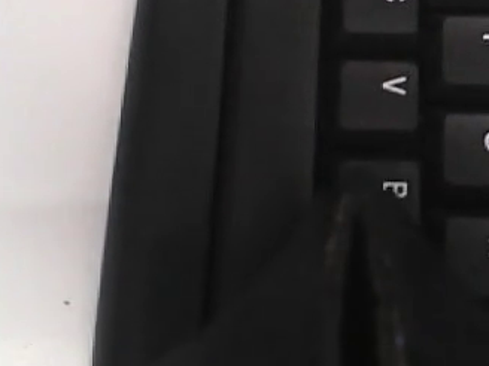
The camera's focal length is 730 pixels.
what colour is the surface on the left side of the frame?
White or off-white
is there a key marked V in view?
Yes, a key marked V is in view.
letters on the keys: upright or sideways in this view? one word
Sideways
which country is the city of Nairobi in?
Nairobi is in Kenya.
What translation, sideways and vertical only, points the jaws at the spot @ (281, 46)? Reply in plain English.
14 mm left and 30 mm up to line up with the spot @ (281, 46).
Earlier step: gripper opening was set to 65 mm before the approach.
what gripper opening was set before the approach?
The gripper opening was set to 65 mm.
